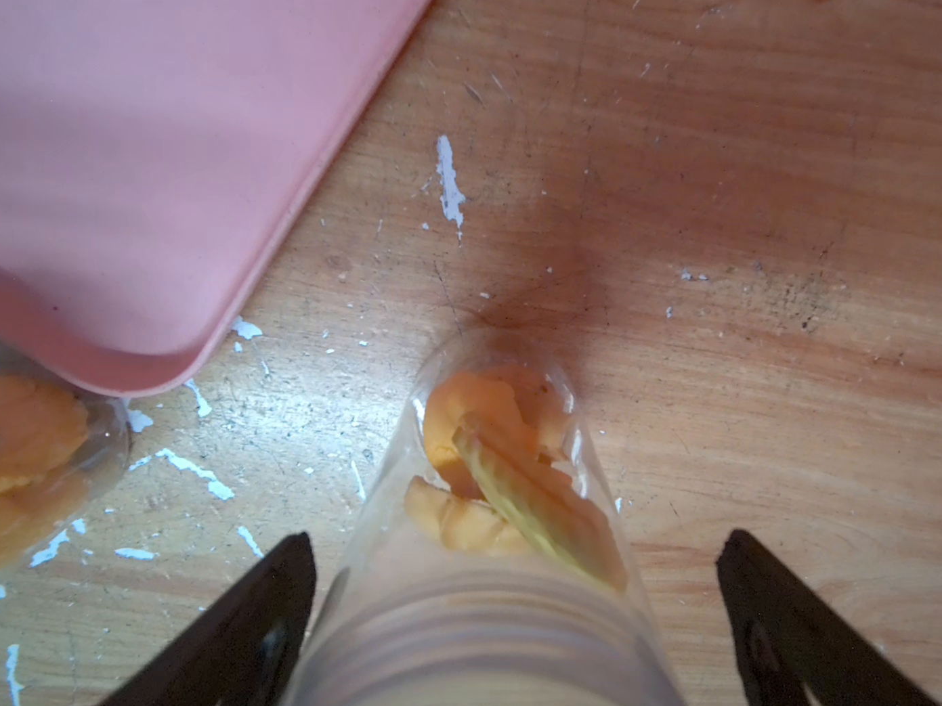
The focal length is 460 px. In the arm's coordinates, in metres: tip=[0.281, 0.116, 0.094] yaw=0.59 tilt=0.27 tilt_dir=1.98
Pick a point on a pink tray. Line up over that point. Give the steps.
Pink tray: pixel (137, 61)
Where the gripper would land: (511, 393)
Gap right in the picture: about -0.118 m
Gap up in the picture: about 0.107 m
Picture right, in the arm's axes = (cos(yaw), sin(yaw)) = (cos(0.59), sin(0.59)) = (0.831, 0.556)
Picture up, in the arm's axes = (-sin(yaw), cos(yaw)) = (-0.556, 0.831)
Move = gap right * picture right + gap up * picture up = -0.118 * (0.831, 0.556) + 0.107 * (-0.556, 0.831) = (-0.158, 0.023) m
Target = tip + move = (0.281, 0.116) + (-0.158, 0.023) = (0.123, 0.139) m
Length of the move = sqrt((-0.158)^2 + 0.023^2) = 0.160 m
Lined up already (within 0.02 m)? 0.160 >= 0.02, so no
